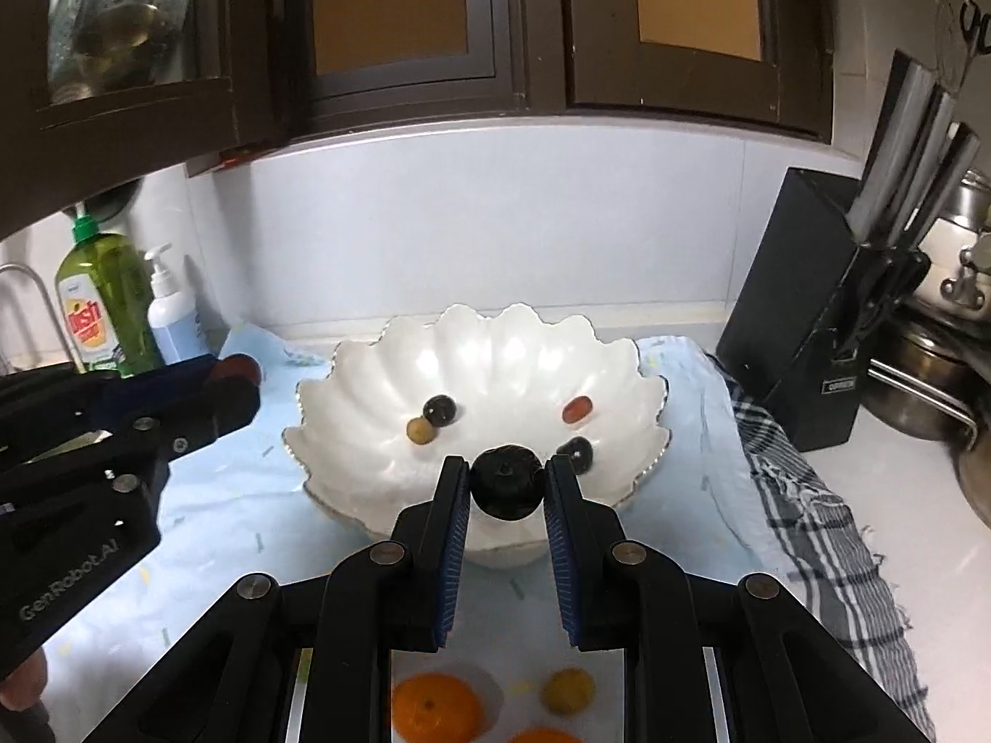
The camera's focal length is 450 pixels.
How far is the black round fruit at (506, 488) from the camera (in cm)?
12.4
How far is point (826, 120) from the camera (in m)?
0.40
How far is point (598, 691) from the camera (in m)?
0.18
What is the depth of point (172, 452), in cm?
9.6
